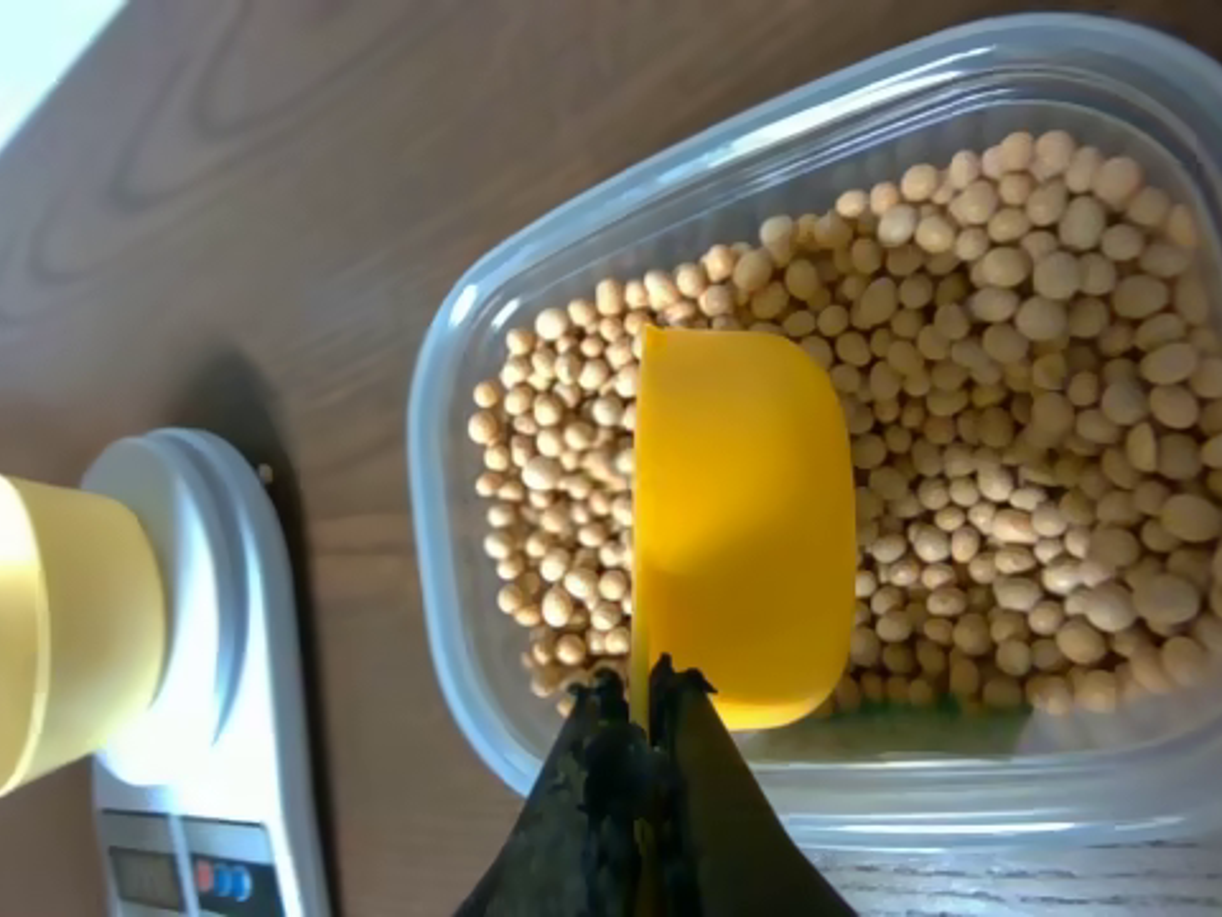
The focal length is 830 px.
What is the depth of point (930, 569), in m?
0.152
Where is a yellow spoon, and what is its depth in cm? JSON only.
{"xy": [742, 523], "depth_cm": 11.3}
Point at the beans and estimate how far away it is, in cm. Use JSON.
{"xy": [1034, 383], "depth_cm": 13.5}
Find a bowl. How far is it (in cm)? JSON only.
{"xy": [42, 632], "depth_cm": 27.0}
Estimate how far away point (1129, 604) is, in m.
0.126
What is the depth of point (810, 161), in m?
0.143
